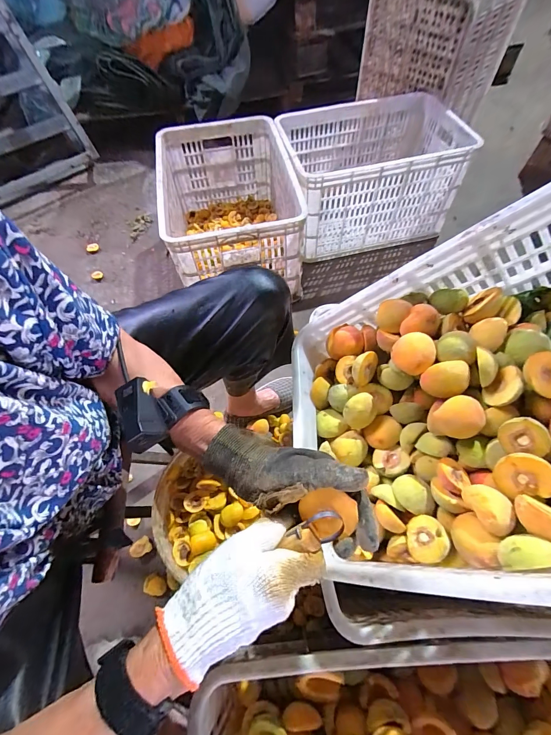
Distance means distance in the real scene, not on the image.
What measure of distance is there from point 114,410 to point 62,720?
0.273 meters

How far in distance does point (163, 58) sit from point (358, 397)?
1797 mm

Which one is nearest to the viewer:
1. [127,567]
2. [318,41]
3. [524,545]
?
[524,545]

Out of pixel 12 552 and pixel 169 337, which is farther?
pixel 169 337

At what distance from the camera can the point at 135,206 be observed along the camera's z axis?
1199 mm

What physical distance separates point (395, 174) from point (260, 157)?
0.452m

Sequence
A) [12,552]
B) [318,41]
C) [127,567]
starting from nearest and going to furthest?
[12,552] → [127,567] → [318,41]

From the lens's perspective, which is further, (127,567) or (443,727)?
(127,567)

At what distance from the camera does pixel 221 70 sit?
4.354 feet

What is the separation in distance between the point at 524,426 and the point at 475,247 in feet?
0.701

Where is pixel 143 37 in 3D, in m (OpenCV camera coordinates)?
(-0.552, -1.381, 1.336)

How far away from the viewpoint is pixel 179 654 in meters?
0.226

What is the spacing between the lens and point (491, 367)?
0.367 m

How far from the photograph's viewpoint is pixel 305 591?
59.2cm

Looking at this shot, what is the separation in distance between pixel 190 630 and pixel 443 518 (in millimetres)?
303

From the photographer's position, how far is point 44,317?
228 millimetres

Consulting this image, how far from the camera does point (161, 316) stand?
0.432 m

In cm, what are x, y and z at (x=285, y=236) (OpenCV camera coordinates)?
(2.5, -31.5, 77.1)

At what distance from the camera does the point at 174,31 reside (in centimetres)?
128.8

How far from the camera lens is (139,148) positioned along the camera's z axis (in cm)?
138.3

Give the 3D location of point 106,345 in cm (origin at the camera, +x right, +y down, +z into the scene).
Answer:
(-16.8, -2.2, 31.7)

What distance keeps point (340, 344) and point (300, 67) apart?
1.549 metres

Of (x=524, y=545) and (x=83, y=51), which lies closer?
(x=524, y=545)
